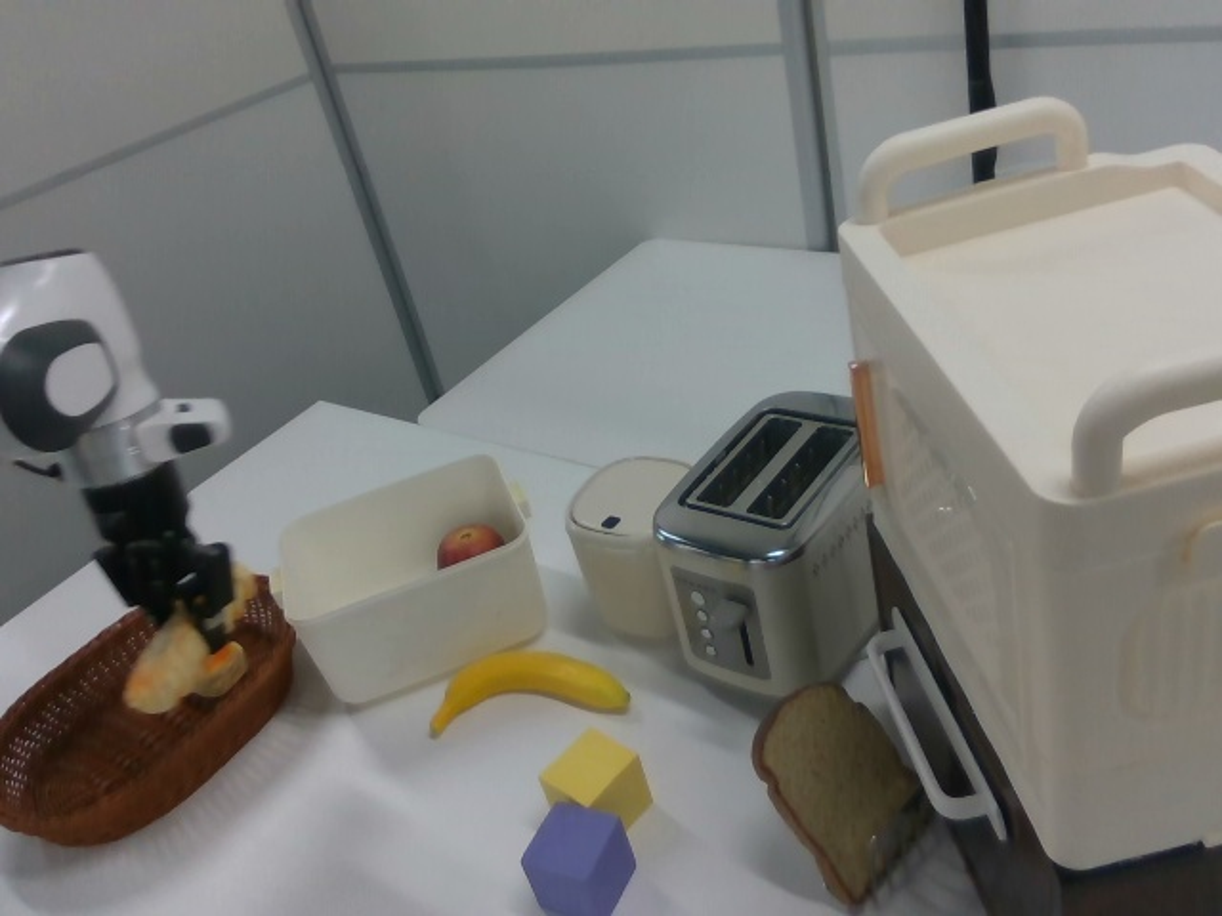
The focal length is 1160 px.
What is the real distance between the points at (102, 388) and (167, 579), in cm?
19.3
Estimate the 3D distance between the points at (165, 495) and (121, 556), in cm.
10.1
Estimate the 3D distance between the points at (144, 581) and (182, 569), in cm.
4.4
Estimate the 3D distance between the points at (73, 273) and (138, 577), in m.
0.27
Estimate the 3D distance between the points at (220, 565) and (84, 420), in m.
0.18
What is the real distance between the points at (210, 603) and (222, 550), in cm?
4.7
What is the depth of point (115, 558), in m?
1.01
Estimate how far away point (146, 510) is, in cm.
93.4
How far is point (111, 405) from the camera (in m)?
0.90
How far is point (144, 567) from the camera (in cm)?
98.2
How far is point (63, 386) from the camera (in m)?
0.82
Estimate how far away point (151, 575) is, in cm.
98.6
